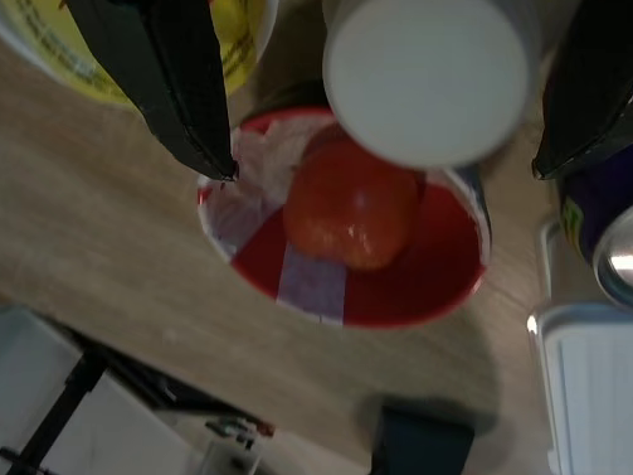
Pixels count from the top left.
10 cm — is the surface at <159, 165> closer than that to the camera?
no
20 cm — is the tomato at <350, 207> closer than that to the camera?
no
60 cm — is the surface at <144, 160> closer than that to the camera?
yes
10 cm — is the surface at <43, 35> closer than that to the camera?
no
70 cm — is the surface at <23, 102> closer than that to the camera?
yes
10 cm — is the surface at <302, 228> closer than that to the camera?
no
